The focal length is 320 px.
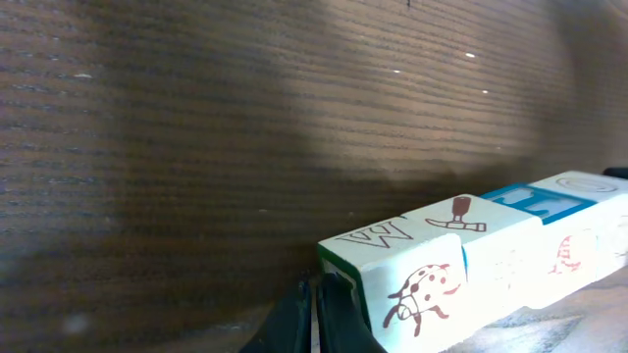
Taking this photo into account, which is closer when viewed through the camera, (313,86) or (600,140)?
(313,86)

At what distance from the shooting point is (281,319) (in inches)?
2.56

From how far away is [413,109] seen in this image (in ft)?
0.404

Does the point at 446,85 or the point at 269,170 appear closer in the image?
the point at 269,170

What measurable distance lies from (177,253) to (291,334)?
0.137 feet

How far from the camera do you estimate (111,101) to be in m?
0.080

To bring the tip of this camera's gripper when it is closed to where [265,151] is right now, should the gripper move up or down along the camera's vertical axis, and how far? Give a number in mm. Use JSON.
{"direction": "up", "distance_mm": 42}

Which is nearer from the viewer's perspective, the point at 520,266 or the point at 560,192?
the point at 520,266

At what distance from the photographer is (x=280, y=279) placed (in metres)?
0.096

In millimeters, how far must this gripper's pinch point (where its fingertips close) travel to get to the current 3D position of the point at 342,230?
22

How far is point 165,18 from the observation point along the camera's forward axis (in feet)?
0.285

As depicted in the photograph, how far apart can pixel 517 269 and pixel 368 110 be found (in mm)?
68

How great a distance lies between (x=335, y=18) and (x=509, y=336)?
15.1cm

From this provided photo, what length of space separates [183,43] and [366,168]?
0.069 m

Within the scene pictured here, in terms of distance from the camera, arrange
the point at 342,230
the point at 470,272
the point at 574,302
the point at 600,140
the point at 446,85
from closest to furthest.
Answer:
the point at 470,272 < the point at 342,230 < the point at 446,85 < the point at 574,302 < the point at 600,140

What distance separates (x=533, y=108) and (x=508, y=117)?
0.068 feet

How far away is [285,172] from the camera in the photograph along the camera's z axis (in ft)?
0.324

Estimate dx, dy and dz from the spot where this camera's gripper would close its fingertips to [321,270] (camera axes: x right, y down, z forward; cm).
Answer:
(0.2, -0.5, 0.3)

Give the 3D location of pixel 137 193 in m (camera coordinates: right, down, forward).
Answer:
(-0.046, 0.004, 0.081)

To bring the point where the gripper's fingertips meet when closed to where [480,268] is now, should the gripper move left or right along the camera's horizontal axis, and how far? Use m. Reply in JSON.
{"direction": "right", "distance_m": 0.046}

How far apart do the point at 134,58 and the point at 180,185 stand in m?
0.035

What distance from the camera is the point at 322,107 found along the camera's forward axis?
0.348 feet

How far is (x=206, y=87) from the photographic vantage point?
0.090m

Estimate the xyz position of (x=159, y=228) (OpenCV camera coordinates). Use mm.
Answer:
(-41, 13, 83)

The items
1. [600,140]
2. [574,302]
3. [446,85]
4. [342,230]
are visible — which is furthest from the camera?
[600,140]

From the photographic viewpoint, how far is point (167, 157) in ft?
0.278

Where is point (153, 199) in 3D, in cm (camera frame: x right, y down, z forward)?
(-4.3, 0.6, 8.3)
